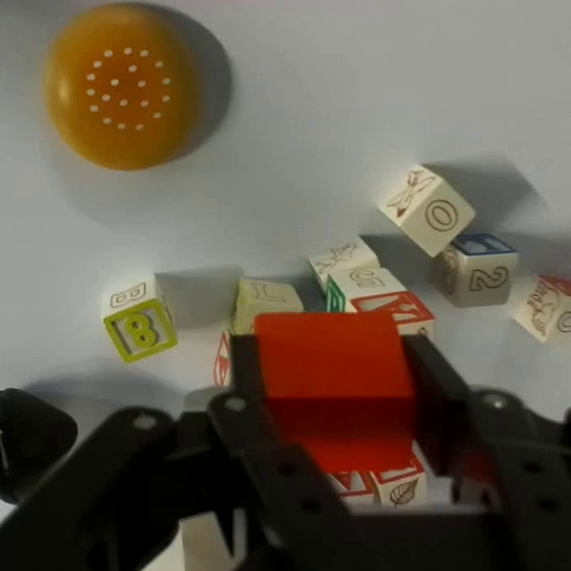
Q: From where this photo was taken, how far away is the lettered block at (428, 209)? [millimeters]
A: 302mm
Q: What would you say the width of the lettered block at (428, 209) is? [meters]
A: 0.039m
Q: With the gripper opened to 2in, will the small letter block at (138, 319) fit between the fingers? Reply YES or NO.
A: YES
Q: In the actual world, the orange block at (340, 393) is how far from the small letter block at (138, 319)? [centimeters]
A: 17.7cm
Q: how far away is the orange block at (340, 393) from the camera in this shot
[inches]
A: 5.8in
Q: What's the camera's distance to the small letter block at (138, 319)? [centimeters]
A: 30.8cm
